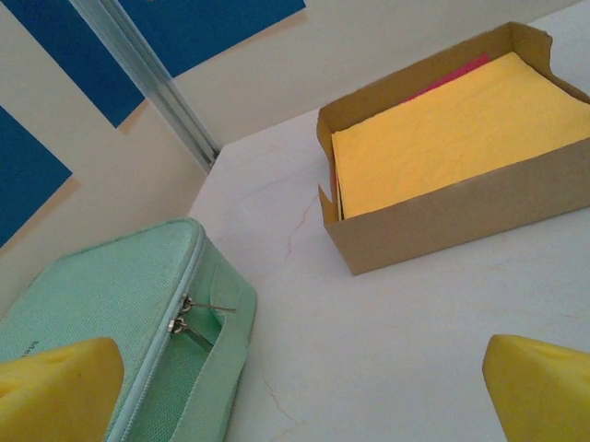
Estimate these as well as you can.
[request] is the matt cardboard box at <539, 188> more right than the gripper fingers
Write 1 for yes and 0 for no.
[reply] 1
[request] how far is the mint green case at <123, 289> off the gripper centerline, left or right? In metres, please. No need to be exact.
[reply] That's 0.13 metres to the left.
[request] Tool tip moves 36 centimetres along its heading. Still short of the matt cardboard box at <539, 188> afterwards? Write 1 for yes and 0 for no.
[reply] 0
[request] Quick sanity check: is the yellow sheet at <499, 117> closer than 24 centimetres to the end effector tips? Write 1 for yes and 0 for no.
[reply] 0
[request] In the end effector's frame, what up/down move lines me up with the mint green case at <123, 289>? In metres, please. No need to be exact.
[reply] It's 0.09 metres down in the gripper's frame.
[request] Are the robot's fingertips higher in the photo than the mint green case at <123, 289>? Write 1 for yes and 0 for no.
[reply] 0.
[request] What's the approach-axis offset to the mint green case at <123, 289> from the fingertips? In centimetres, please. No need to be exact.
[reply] Still 15 centimetres.
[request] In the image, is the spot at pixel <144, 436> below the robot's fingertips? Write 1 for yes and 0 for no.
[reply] 1.
